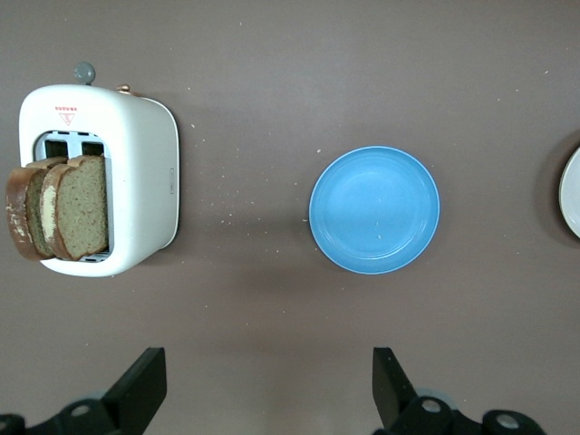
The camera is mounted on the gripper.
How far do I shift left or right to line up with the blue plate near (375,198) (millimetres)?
right: 138 mm
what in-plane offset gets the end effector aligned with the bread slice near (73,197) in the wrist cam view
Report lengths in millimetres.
left: 214 mm, up: 70 mm
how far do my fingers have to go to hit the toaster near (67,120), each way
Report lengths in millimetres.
left: 236 mm, up: 153 mm, forward: 228 mm
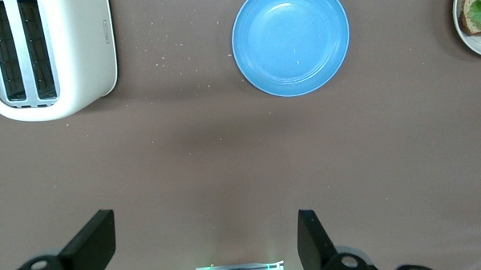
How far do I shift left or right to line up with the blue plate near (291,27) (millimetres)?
right: 120 mm
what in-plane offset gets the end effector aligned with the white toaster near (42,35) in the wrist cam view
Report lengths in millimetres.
left: 243 mm, up: 126 mm
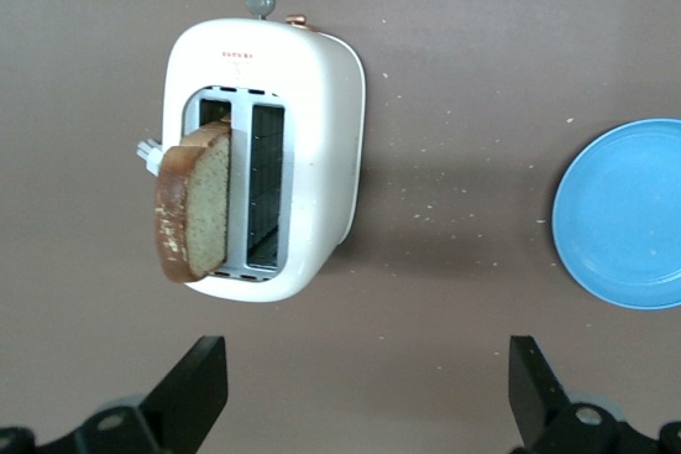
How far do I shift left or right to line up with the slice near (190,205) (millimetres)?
left: 125 mm
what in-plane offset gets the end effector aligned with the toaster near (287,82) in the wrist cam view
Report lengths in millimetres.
left: 71 mm, up: 105 mm
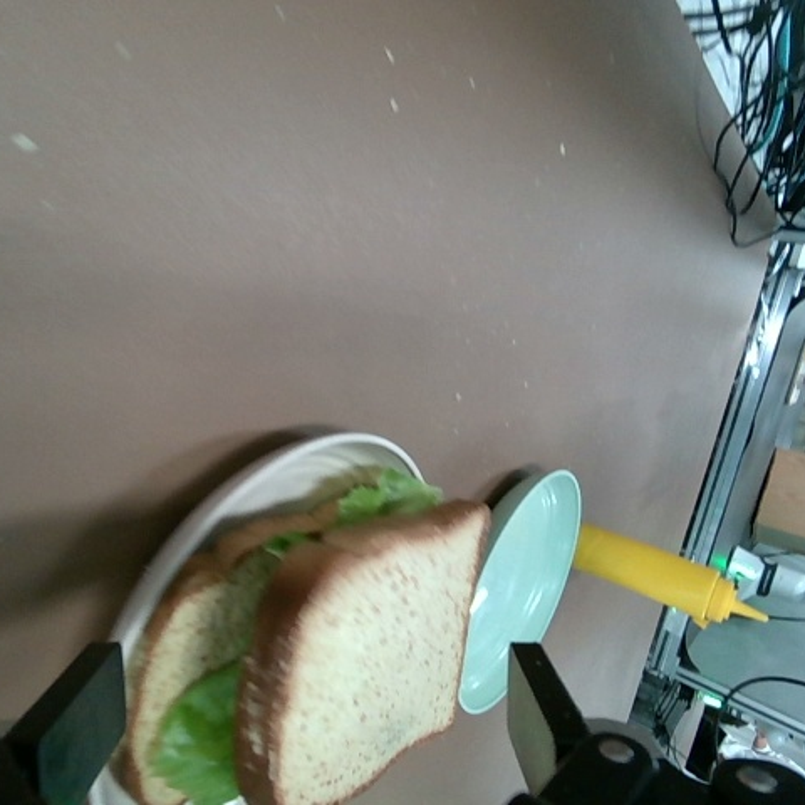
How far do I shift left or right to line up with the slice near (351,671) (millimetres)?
right: 7 mm
